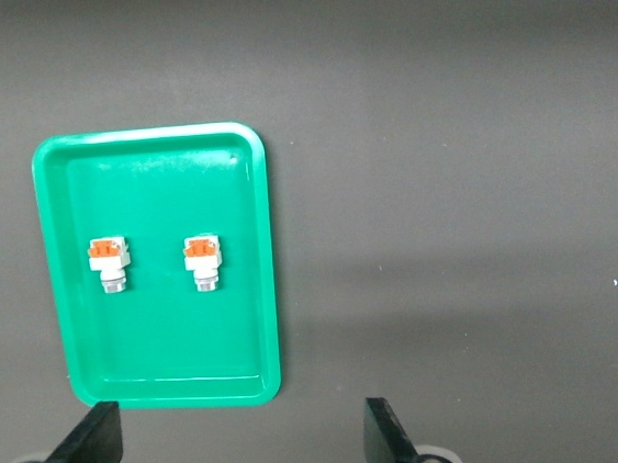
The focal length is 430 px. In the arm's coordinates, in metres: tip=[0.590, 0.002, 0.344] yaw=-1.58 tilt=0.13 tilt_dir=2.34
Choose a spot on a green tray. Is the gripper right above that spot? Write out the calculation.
Green tray: pixel (154, 345)
Where the gripper would land: (288, 268)
Gap right in the picture ≈ -0.172 m
Gap up in the picture ≈ -0.099 m
Picture right, in the arm's axes = (cos(yaw), sin(yaw)) = (cos(-1.58), sin(-1.58)) = (-0.009, -1.000)
Picture up, in the arm's axes = (-sin(yaw), cos(yaw)) = (1.000, -0.009)
Move = gap right · picture right + gap up · picture up = -0.172 · (-0.009, -1.000) + (-0.099) · (1.000, -0.009) = (-0.097, 0.173) m
New position = tip + move = (0.590, 0.002) + (-0.097, 0.173) = (0.493, 0.175) m
Length of the move = √((-0.097)² + 0.173²) = 0.198 m
Lined up (within 0.02 m)? 0.198 ≥ 0.02, so no
